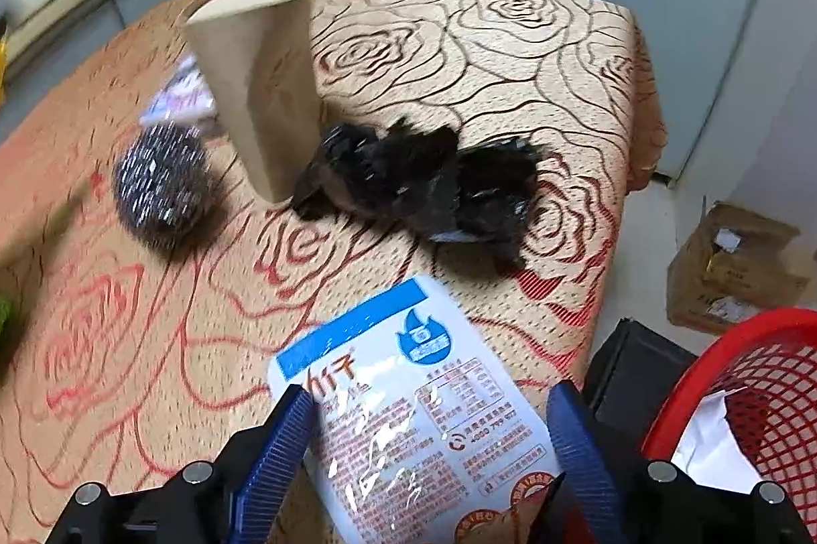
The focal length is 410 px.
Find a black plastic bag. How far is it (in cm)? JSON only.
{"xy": [472, 193], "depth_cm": 12.0}
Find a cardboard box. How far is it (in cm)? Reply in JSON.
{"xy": [718, 287], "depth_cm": 68.8}
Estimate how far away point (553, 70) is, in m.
0.210
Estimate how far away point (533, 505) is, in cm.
10.4
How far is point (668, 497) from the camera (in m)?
0.064
